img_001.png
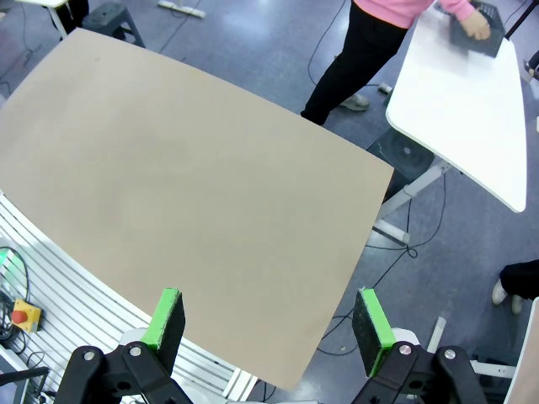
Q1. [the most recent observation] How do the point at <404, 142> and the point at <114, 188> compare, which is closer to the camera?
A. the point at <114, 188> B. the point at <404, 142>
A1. A. the point at <114, 188>

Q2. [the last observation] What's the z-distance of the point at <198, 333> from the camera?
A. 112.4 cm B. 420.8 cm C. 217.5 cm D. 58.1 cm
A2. D. 58.1 cm

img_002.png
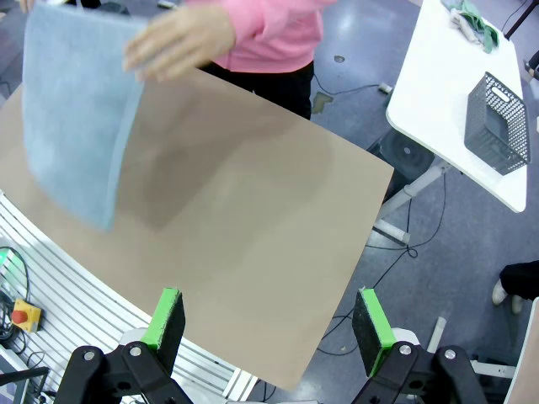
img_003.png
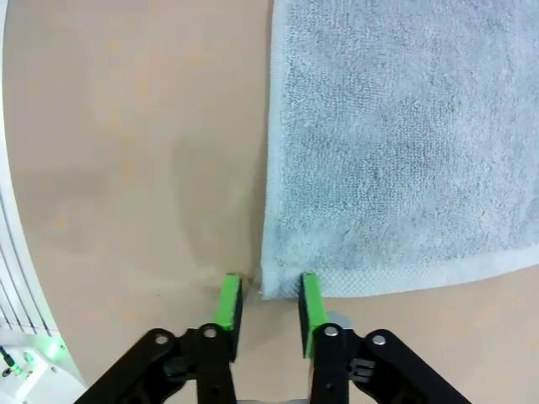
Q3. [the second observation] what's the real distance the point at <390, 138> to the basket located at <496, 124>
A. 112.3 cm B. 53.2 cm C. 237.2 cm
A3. B. 53.2 cm

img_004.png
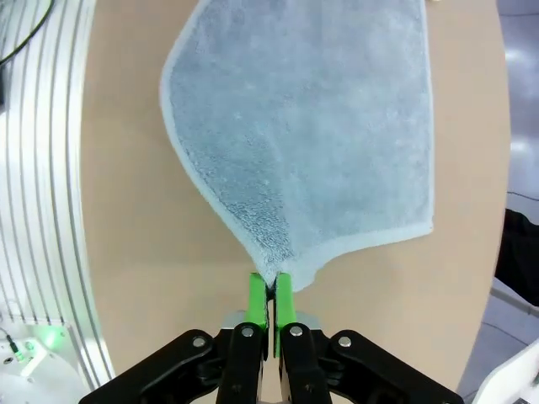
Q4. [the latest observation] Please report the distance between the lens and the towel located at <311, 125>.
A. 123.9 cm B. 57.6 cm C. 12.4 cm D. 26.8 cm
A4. D. 26.8 cm

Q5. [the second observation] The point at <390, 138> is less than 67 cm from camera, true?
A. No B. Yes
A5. A. No

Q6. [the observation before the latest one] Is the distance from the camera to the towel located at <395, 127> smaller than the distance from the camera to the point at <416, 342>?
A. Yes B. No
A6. A. Yes

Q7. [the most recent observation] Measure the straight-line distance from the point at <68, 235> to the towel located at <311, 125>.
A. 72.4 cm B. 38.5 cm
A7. B. 38.5 cm

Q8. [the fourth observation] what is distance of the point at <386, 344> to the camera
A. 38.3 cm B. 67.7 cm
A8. A. 38.3 cm

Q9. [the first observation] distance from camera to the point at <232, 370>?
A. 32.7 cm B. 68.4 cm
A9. B. 68.4 cm

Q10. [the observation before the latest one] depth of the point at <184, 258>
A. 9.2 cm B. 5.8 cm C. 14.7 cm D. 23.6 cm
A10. C. 14.7 cm

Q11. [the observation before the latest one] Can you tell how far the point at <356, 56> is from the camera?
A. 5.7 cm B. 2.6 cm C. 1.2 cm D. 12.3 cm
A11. D. 12.3 cm

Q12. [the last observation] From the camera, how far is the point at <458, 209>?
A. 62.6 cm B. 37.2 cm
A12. B. 37.2 cm

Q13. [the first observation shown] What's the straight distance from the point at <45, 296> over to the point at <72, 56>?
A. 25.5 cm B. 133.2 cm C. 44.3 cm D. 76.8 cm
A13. D. 76.8 cm

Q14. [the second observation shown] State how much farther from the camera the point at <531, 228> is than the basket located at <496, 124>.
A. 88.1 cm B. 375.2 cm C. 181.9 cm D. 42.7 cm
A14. A. 88.1 cm

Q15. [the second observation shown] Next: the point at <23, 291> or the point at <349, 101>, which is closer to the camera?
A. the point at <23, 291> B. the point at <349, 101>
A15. A. the point at <23, 291>

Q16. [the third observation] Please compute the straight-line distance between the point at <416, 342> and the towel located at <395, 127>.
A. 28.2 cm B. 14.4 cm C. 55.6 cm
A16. B. 14.4 cm

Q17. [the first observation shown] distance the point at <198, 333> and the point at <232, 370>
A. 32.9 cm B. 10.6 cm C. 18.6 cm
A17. C. 18.6 cm

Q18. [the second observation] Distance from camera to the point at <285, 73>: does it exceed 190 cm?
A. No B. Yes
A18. A. No

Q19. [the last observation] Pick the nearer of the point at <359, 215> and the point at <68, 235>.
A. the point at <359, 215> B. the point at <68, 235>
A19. A. the point at <359, 215>

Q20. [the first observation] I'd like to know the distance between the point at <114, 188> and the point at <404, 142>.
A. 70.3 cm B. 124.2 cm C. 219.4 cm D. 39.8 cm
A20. B. 124.2 cm

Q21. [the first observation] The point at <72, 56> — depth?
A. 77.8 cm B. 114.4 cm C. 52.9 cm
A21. A. 77.8 cm

